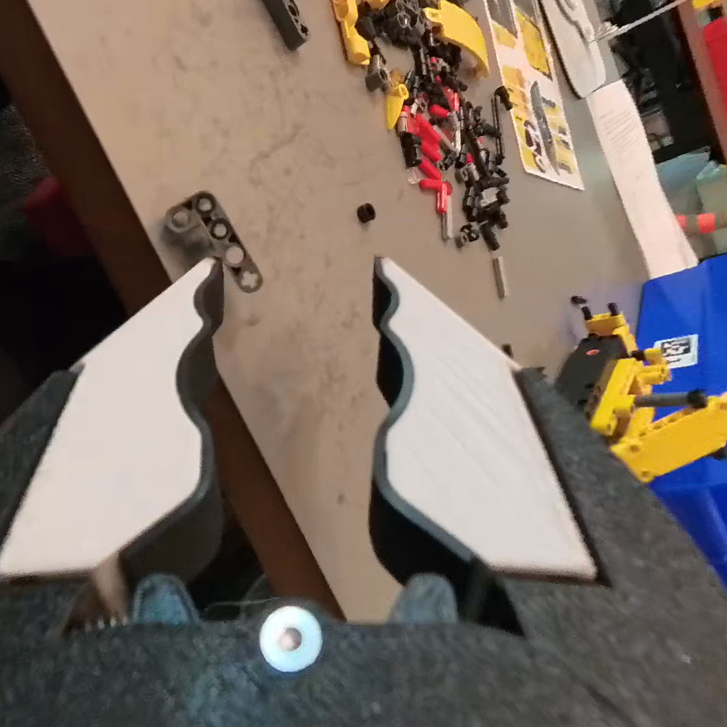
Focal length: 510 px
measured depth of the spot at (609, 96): 24 in.
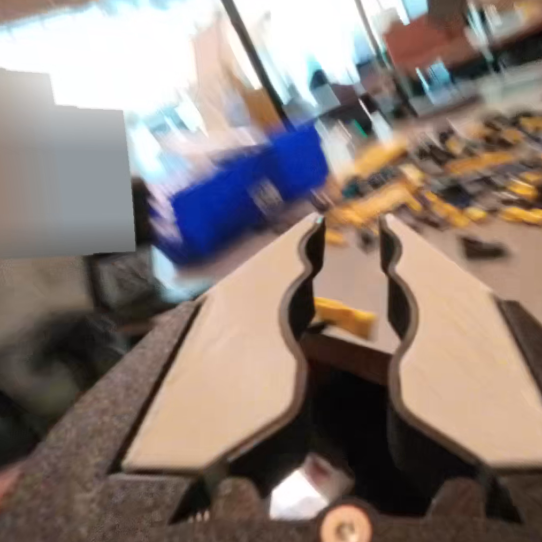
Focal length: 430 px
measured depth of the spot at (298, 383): 3 in.
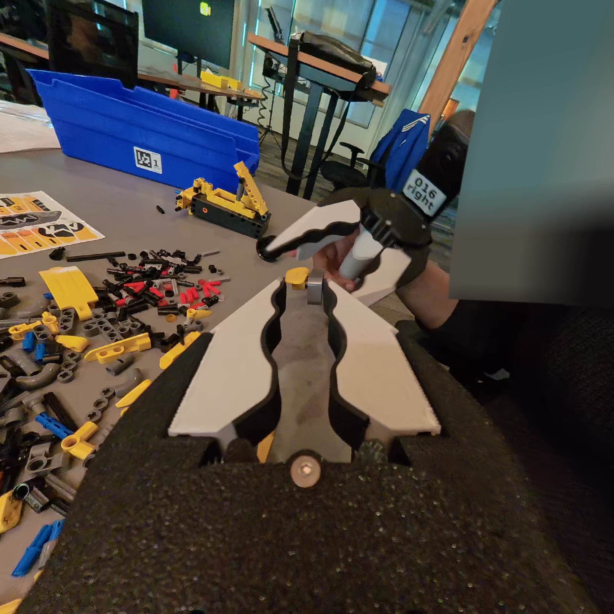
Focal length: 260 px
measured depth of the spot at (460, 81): 197 in.
